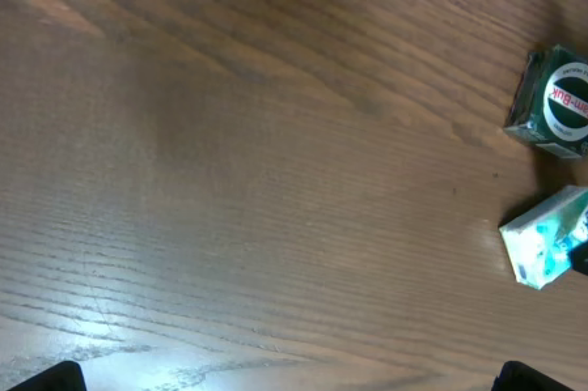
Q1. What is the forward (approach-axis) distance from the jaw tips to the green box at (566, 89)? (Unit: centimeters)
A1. 25.2 centimeters.

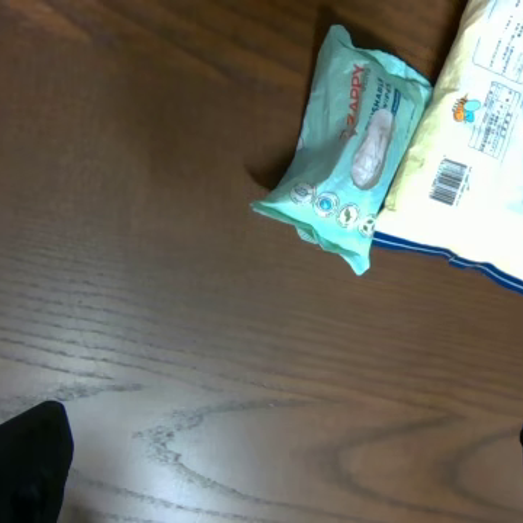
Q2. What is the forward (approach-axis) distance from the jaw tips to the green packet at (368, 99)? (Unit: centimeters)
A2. 19.1 centimeters.

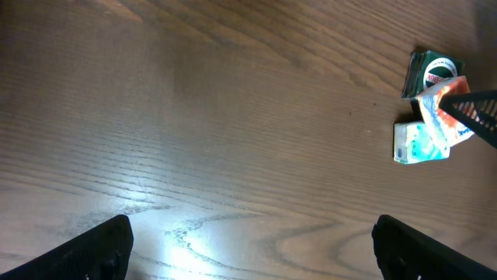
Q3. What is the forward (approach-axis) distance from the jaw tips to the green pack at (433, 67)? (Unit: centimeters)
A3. 25.2 centimeters.

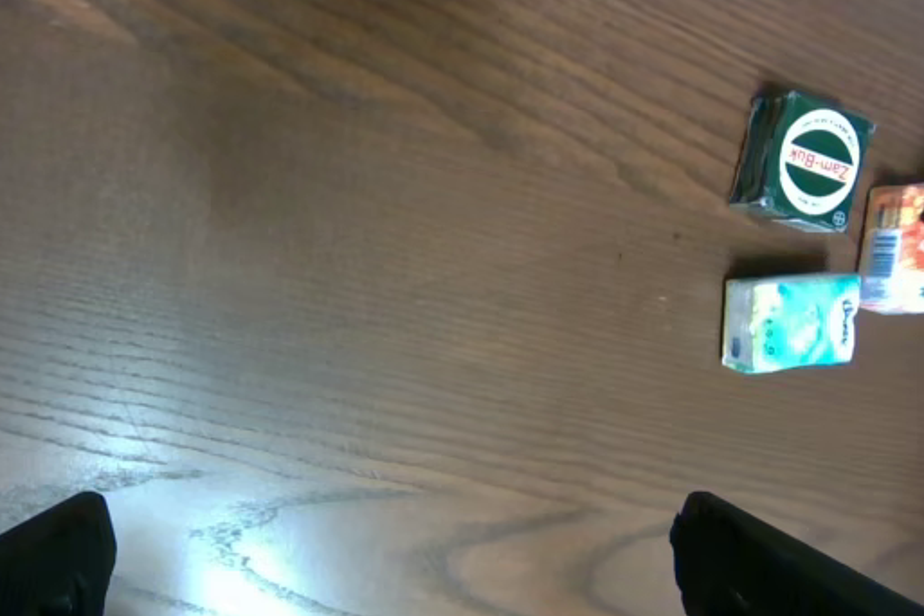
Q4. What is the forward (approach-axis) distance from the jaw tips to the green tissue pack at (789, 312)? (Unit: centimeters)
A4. 22.5 centimeters.

